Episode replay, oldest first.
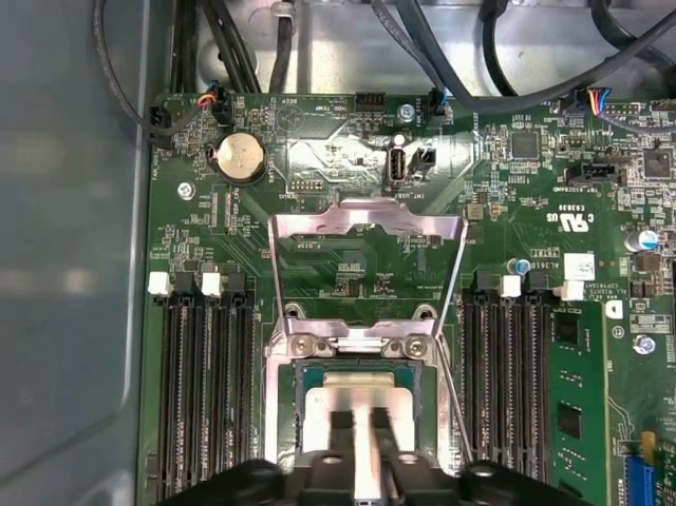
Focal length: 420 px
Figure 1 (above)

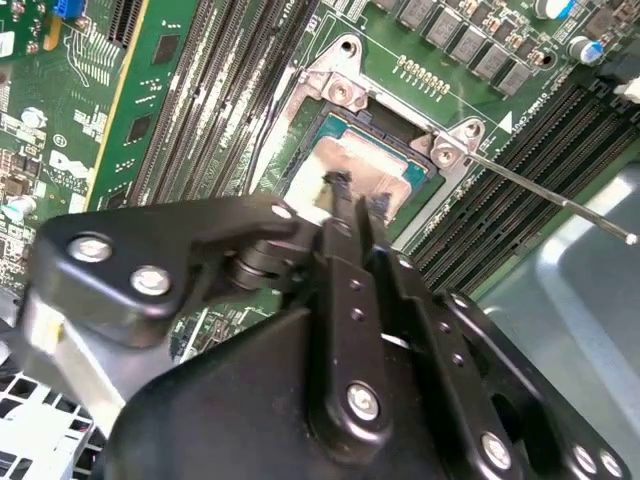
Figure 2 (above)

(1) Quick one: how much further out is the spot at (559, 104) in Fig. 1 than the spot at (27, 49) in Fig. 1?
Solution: Roughly 0.072 m.
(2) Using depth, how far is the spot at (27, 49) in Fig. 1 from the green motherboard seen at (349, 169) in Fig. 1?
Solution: Roughly 0.114 m.
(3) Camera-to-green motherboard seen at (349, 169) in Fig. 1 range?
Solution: Roughly 0.181 m.
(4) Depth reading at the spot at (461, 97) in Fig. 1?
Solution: Roughly 0.161 m.
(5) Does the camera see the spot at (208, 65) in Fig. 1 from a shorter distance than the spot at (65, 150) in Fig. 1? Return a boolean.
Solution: False
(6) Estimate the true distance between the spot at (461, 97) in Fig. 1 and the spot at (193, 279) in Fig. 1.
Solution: Roughly 0.125 m.
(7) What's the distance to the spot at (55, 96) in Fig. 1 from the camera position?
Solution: Roughly 0.123 m.
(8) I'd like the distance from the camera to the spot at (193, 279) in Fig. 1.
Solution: Roughly 0.162 m.
